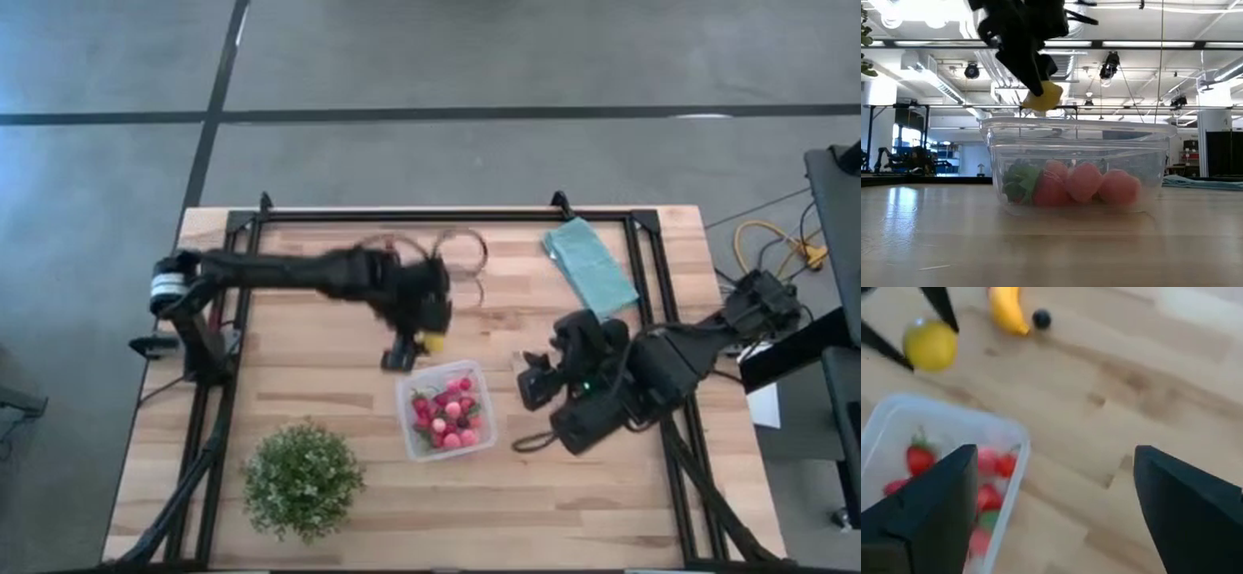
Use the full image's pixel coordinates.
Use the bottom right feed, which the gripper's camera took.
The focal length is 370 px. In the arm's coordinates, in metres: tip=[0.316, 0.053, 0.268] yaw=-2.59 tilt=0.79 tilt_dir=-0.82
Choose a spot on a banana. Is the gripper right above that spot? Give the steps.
Banana: at (1007, 302)
Spot straight below the gripper: (1099, 527)
Gap right in the image: about -0.092 m
Gap up in the image: about 0.260 m
Image right, in the arm's axes = (cos(yaw), sin(yaw)) = (cos(-2.59), sin(-2.59)) = (-0.852, -0.524)
Image up, in the arm's axes = (-sin(yaw), cos(yaw)) = (0.524, -0.852)
Move = gap right * image right + gap up * image up = -0.092 * (-0.852, -0.524) + 0.260 * (0.524, -0.852) = (0.215, -0.173) m
Goal = tip + move = (0.316, 0.053) + (0.215, -0.173) = (0.531, -0.120) m
Length of the move = sqrt(0.215^2 + (-0.173)^2) = 0.276 m
Lined up (within 0.02 m)? 0.276 >= 0.02, so no
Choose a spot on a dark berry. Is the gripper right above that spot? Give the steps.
Dark berry: at (1040, 320)
Spot straight below the gripper: (1099, 527)
Gap right in the image: about -0.053 m
Gap up in the image: about 0.237 m
Image right, in the arm's axes = (cos(yaw), sin(yaw)) = (cos(-2.59), sin(-2.59)) = (-0.852, -0.524)
Image up, in the arm's axes = (-sin(yaw), cos(yaw)) = (0.524, -0.852)
Move = gap right * image right + gap up * image up = -0.053 * (-0.852, -0.524) + 0.237 * (0.524, -0.852) = (0.169, -0.174) m
Goal = tip + move = (0.316, 0.053) + (0.169, -0.174) = (0.485, -0.121) m
Length of the move = sqrt(0.169^2 + (-0.174)^2) = 0.243 m
Lined up (within 0.02 m)? 0.243 >= 0.02, so no
